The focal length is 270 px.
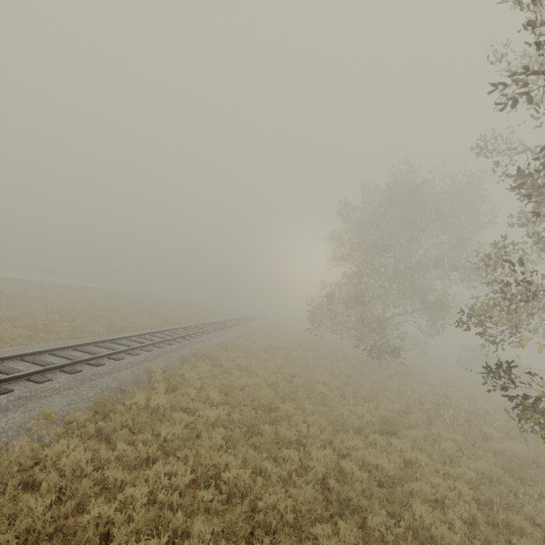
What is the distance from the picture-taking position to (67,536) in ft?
13.3

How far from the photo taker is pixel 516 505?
691 centimetres

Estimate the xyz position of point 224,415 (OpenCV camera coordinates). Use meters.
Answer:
(-1.51, 4.50, 8.55)

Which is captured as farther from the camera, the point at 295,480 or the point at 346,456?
the point at 346,456

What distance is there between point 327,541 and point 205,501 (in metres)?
2.32

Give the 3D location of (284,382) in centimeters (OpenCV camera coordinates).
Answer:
(62, 557, 1377)

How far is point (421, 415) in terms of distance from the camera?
1188cm

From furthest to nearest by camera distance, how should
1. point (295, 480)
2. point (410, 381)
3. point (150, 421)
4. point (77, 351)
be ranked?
1. point (410, 381)
2. point (77, 351)
3. point (150, 421)
4. point (295, 480)

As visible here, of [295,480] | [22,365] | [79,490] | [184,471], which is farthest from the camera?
[22,365]

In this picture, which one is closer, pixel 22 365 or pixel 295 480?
pixel 295 480

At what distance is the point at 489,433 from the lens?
38.6 feet

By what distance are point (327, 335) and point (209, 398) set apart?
110ft

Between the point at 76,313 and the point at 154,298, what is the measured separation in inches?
1057

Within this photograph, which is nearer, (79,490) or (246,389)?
(79,490)

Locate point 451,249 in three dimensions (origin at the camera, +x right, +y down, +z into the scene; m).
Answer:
(15.57, -1.96, 23.67)

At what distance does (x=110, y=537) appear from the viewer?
425cm

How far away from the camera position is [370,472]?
7434 millimetres

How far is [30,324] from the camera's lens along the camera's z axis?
46.1ft

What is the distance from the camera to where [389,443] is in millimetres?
9875

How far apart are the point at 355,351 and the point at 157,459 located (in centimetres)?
2592

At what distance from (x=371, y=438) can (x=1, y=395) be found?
10.9 meters

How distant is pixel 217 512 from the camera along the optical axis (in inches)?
209
